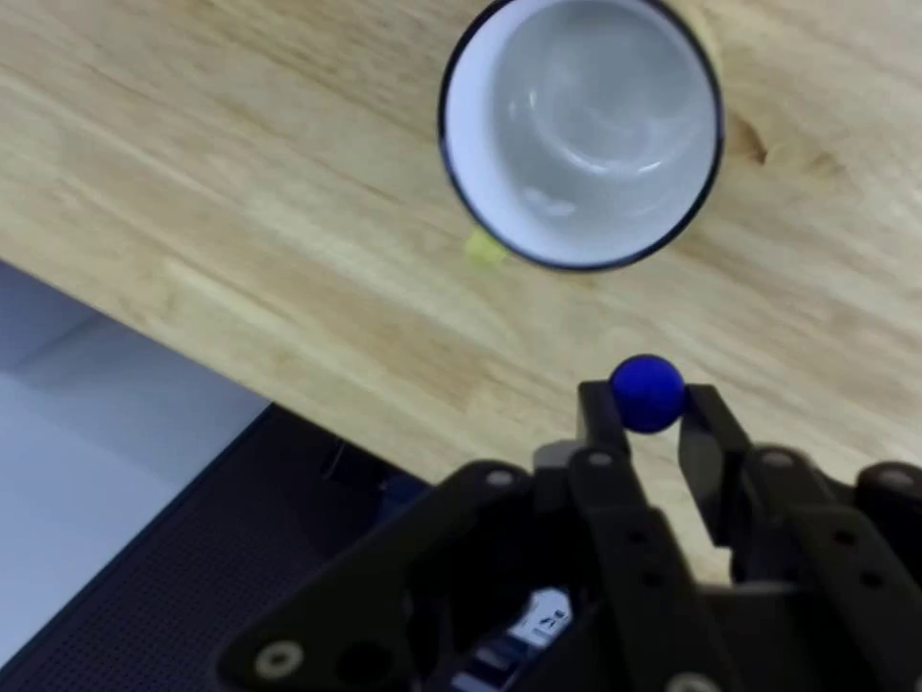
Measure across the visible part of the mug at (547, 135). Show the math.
Actual size ≈ 9.6 cm
Opposite edges: (440, 135), (723, 135)
Size in pixels = 723 - 440 = 283 px
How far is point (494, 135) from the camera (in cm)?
27.5
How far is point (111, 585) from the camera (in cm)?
89.7
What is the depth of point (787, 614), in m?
0.092
